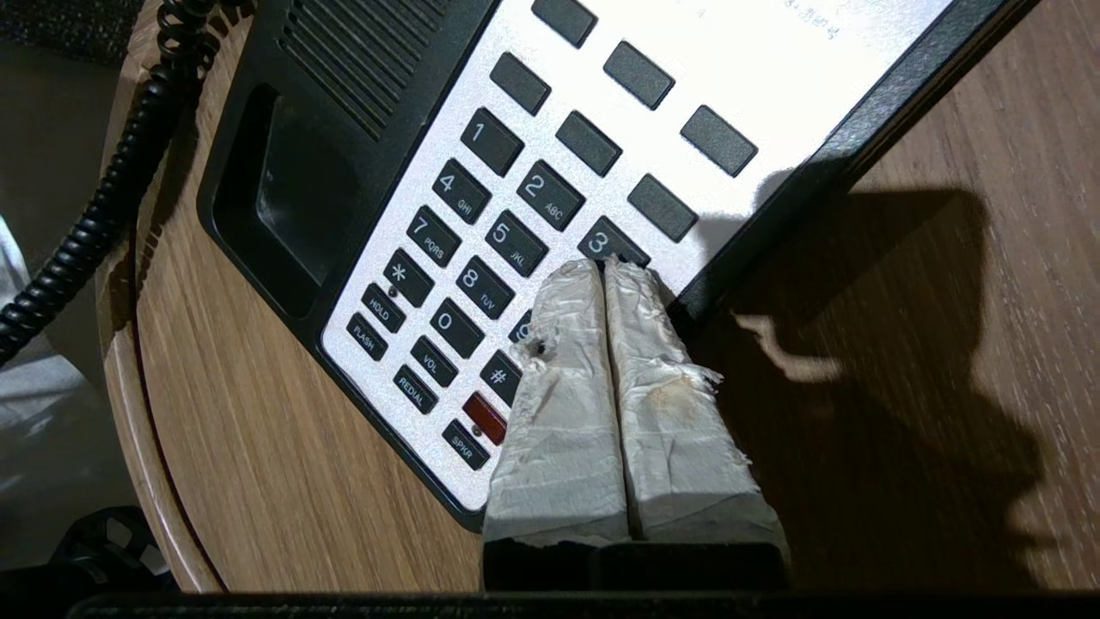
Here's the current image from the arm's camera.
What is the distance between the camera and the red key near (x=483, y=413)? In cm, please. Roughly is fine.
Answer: 15 centimeters
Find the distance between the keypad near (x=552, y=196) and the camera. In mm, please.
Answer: 123 millimeters
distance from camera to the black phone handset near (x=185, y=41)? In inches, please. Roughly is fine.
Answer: 8 inches
